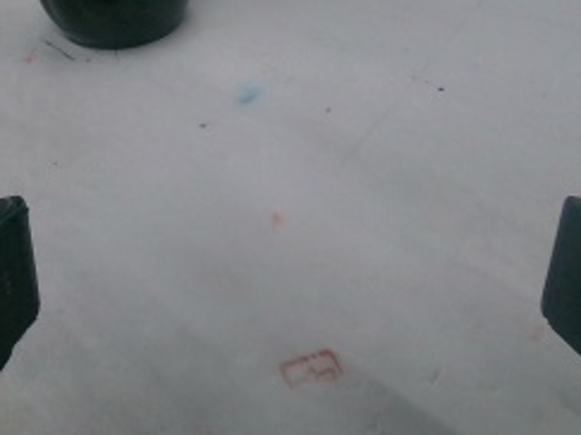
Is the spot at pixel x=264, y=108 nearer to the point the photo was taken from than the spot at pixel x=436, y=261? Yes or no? no
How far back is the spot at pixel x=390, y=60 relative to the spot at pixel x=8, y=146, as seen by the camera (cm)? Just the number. 4.1
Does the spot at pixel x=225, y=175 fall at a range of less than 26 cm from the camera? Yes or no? yes
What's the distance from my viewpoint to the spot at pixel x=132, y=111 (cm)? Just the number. 18.5
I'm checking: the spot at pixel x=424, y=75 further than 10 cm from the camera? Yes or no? yes
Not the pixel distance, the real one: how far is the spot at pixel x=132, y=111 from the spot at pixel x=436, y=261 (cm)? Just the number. 11.6
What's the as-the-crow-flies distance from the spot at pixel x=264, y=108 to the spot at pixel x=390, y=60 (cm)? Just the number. 6.0
